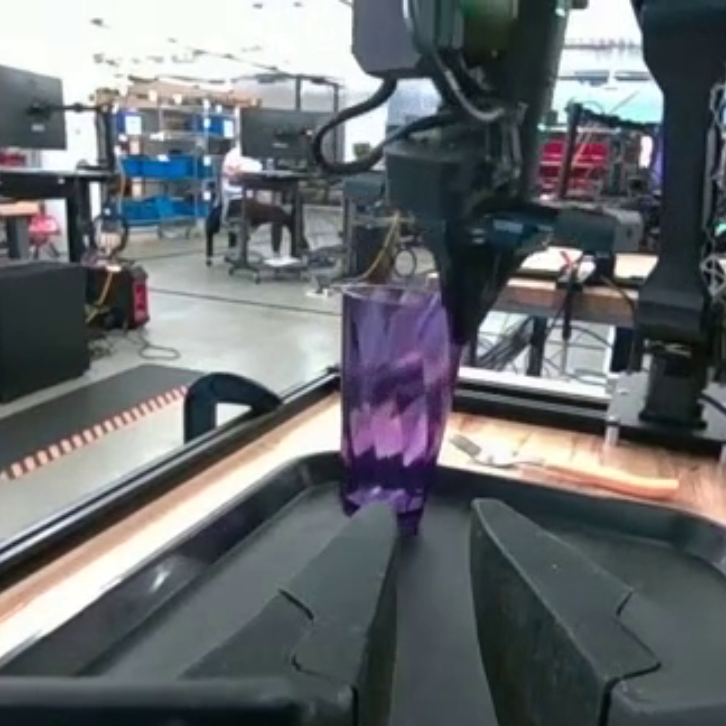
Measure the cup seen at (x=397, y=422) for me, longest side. about 168 mm
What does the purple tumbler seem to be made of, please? Clear, tinted plastic or glass.
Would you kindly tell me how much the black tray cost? Sorry, I can't tell from the photo.
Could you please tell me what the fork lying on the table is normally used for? It is normally used for picking up and eating food.
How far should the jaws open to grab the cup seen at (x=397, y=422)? about 75 mm
